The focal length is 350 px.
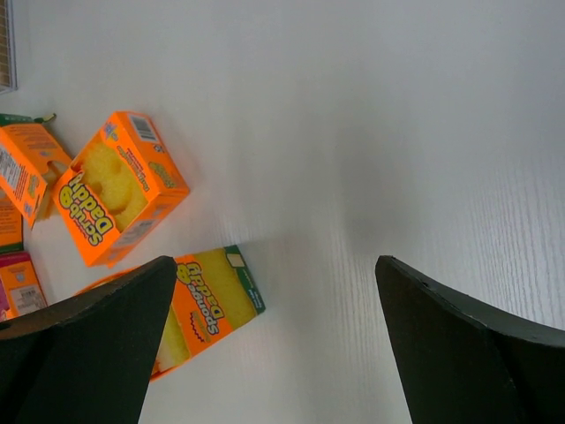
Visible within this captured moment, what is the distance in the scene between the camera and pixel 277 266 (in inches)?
12.64

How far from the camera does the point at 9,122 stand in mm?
403

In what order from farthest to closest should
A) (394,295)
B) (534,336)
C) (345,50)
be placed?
(345,50)
(394,295)
(534,336)

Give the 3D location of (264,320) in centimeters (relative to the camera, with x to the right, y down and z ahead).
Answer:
(-1.7, 10.0, 32.8)

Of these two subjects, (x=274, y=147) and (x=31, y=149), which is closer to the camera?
(x=274, y=147)

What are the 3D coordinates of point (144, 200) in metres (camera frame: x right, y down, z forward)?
(-0.133, -0.014, 0.332)

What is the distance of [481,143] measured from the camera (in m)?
0.25

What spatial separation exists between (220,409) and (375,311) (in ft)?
0.64

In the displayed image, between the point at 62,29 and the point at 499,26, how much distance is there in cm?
48.3

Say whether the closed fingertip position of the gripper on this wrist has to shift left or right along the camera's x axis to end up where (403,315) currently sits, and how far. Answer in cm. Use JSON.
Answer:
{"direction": "right", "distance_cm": 4.5}

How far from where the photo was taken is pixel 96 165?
1.175ft

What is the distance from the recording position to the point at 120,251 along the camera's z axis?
378mm

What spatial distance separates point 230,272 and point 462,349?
24.2 cm

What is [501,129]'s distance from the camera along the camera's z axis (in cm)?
24.8

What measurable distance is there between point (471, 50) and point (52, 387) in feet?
1.01

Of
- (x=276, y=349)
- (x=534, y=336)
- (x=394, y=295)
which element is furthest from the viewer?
(x=276, y=349)

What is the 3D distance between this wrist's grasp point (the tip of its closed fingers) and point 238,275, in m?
0.17

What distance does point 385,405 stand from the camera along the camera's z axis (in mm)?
285

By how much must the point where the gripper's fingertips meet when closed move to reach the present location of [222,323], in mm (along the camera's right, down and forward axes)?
(-42, 63, 114)

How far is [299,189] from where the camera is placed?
12.24 inches

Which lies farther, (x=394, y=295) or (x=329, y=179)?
(x=329, y=179)

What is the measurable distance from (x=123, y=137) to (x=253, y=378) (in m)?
0.27

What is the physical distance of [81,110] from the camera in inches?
16.58

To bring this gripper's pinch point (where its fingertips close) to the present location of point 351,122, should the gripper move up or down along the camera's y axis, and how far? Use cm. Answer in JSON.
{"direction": "up", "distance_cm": 9.8}

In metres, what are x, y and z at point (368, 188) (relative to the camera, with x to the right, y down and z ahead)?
(0.071, -0.022, 0.287)

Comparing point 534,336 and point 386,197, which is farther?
point 386,197
